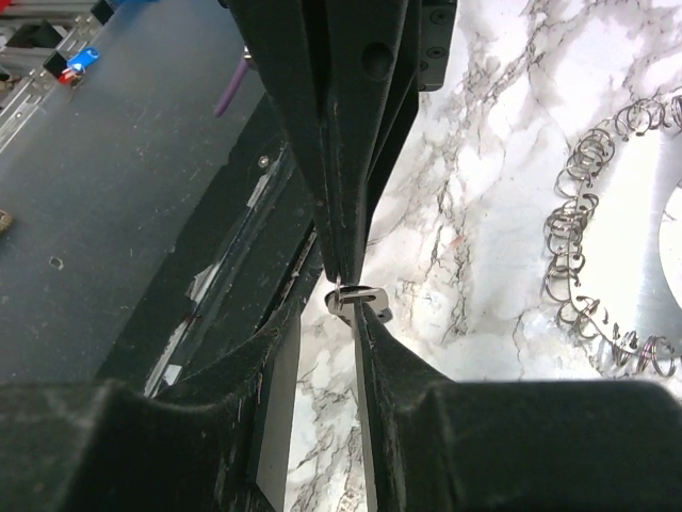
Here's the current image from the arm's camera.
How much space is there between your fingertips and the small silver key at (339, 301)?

16mm

